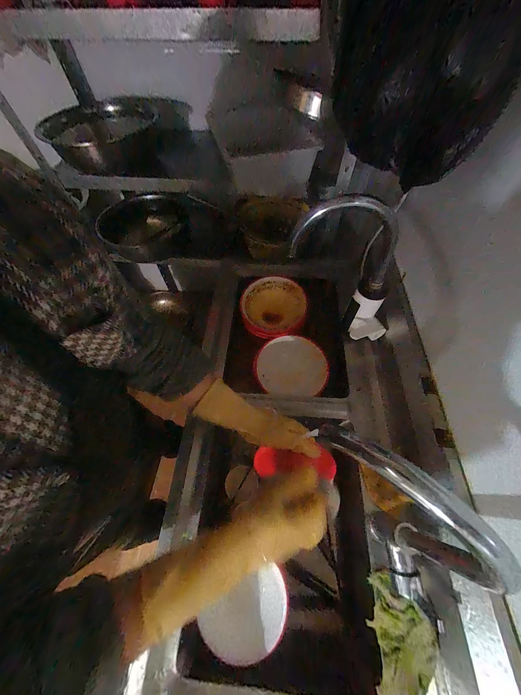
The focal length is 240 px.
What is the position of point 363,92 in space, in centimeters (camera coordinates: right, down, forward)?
(7.6, -18.8, 17.8)

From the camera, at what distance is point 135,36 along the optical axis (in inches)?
22.76

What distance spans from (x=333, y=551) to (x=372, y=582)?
213 mm

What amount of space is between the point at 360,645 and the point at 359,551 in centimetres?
15.1

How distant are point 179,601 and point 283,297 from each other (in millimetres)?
693

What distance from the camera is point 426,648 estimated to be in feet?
1.165

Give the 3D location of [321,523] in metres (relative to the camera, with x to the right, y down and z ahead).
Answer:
(0.088, 0.252, 0.344)

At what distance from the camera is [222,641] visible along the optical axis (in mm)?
399

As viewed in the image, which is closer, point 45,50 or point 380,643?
point 380,643

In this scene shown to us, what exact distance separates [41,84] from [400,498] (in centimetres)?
157.1

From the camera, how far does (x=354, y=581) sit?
551mm

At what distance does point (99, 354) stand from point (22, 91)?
1.190m

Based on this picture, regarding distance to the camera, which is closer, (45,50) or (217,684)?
(217,684)

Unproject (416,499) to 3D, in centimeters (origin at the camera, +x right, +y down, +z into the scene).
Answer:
(12.2, 11.9, 18.8)

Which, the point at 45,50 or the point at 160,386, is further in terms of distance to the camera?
the point at 45,50

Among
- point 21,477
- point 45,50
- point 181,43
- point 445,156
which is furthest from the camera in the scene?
point 45,50

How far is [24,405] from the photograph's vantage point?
18.0 centimetres

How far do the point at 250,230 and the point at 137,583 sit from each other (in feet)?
2.395

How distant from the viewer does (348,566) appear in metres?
0.575

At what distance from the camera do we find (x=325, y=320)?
2.649 feet

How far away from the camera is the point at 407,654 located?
356mm

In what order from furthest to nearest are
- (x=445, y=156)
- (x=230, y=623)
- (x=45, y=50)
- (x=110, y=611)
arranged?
(x=45, y=50) > (x=230, y=623) > (x=445, y=156) > (x=110, y=611)

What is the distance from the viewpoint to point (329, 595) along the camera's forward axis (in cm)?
54.0
